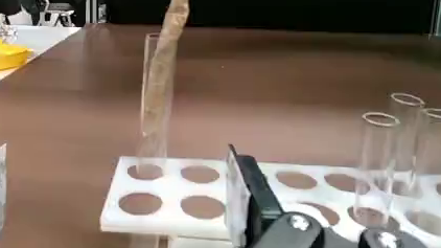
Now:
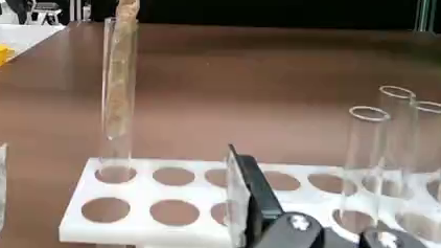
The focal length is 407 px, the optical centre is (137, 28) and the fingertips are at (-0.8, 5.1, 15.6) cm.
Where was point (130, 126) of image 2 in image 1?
[167, 126]
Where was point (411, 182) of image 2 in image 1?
[421, 183]
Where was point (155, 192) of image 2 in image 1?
[184, 188]
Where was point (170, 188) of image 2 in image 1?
[198, 185]
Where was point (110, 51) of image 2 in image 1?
[152, 55]
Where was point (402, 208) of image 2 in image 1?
[412, 206]
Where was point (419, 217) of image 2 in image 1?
[428, 214]
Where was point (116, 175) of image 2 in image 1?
[150, 172]
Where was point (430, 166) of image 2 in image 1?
[439, 169]
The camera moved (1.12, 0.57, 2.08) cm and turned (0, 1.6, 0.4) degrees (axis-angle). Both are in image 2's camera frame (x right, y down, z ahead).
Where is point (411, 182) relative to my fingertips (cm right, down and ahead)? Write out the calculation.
Match in image 1: (421, 183)
Lens distortion: small
Without the rotation = (421, 183) rotated by (0, -1.6, -0.4) degrees = (405, 178)
Disparity in x = 405 − 411 = -6 px, too small to triangulate
Depth by eye ≈ 20.2 cm
Right of the camera = (x − centre x) × depth ÷ focal length = (411 − 137) × 20.2 ÷ 407 = 13.6 cm
Down from the camera = (y − centre y) × depth ÷ focal length = (182 − 28) × 20.2 ÷ 407 = 7.6 cm
Offset = (right, down, depth) − fingertips = (13.6, 7.6, 20.2) − (-0.8, 5.1, 15.6) = (14.4, 2.5, 4.6) cm
Between the fingers? no
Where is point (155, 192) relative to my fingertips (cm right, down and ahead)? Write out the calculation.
Match in image 1: (184, 188)
Lens distortion: small
Without the rotation = (184, 188) rotated by (0, -1.6, -0.4) degrees = (174, 187)
Disparity in x = 174 − 155 = 19 px
Pixels from centre = 174 − 137 = 37 px
Depth = (focal length × move right − pixels from centre × move ahead) ÷ disparity = (407 × 1.12 − 37 × 2.08) ÷ 19 = (455.84 − 76.96) ÷ 19 = 378.88 ÷ 19 = 19.9 cm
Right of the camera = (x − centre x) × depth ÷ focal length = (155 − 137) × 19.9 ÷ 407 = 0.9 cm
Down from the camera = (y − centre y) × depth ÷ focal length = (192 − 28) × 19.9 ÷ 407 = 8.0 cm
Offset = (right, down, depth) − fingertips = (0.9, 8.0, 19.9) − (-0.8, 5.1, 15.6) = (1.7, 2.9, 4.3) cm
Between the fingers? no
